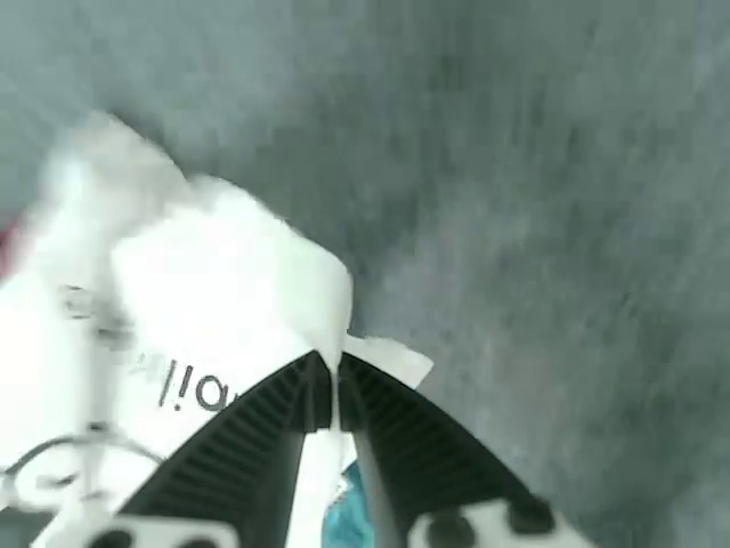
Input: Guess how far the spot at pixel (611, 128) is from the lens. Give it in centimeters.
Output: Approximately 21.0 cm.
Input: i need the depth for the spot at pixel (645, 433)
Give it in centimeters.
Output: Approximately 23.0 cm.
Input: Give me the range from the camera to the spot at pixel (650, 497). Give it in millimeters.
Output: Approximately 234 mm.
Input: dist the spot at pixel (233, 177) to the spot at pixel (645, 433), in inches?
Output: Approximately 8.6 in.
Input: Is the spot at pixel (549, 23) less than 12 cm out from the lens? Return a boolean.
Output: False
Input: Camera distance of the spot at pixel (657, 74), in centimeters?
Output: Approximately 20.4 cm.
